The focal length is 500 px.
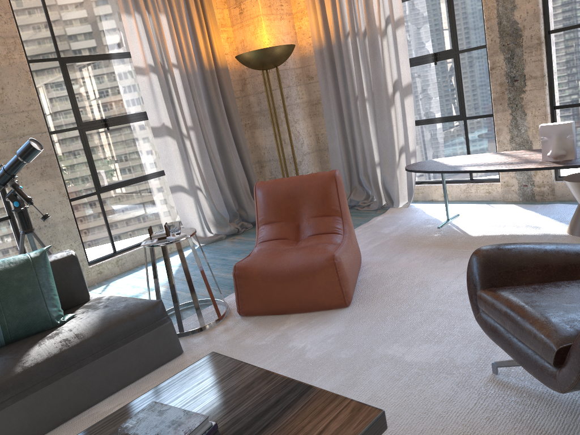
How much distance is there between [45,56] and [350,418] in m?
4.25

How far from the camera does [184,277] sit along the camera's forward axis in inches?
174

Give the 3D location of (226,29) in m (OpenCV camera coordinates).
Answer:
(-0.73, -2.17, 5.80)

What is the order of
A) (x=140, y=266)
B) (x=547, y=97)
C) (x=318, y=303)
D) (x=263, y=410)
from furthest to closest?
(x=140, y=266) → (x=547, y=97) → (x=318, y=303) → (x=263, y=410)

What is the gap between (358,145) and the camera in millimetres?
5399

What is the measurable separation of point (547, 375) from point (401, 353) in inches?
35.9

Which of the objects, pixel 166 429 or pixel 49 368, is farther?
pixel 49 368

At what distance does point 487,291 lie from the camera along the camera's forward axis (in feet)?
6.59

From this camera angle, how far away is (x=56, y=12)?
14.8ft

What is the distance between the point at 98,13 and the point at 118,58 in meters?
0.44

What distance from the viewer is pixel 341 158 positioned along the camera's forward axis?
5682 mm

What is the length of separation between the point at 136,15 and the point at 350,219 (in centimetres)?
302

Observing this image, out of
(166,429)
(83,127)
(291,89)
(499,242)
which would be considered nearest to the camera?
(166,429)

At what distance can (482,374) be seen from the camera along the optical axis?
219 centimetres

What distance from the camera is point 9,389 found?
7.52 feet

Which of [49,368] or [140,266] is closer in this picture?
[49,368]

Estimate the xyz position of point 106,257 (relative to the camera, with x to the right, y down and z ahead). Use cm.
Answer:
(-178, 39, 487)

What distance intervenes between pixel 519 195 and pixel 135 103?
384cm

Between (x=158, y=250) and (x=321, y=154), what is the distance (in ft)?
7.48

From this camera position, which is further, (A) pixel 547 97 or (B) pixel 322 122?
(B) pixel 322 122

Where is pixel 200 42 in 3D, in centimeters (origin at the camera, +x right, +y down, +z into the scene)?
(-94, -185, 531)

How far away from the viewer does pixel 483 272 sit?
6.84 ft

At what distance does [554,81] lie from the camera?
4.27 meters
